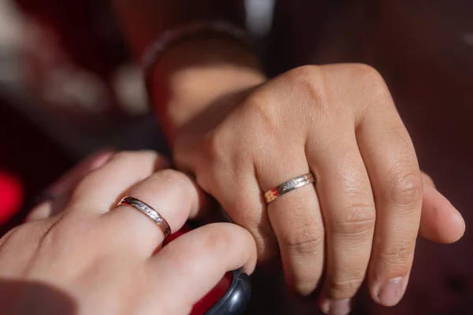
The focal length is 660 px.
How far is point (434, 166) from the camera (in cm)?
28.3
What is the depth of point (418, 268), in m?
0.28
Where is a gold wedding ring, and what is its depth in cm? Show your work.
Pixel: (288, 187)
Endpoints: (264, 198), (313, 176)
Size in pixels = sqrt((313 - 264)^2 + (198 - 176)^2) = 54 px
Physical size ≈ 1.9 cm
Distance = focal length * physical size / size in pixels = 660 * 1.9 / 54 = 23.2 cm
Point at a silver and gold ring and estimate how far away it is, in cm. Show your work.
Pixel: (147, 213)
Endpoints: (124, 197), (170, 230)
Size in pixels = sqrt((170 - 124)^2 + (230 - 197)^2) = 57 px
Physical size ≈ 2.0 cm
Distance = focal length * physical size / size in pixels = 660 * 2.0 / 57 = 23.2 cm
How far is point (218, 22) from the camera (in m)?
0.33
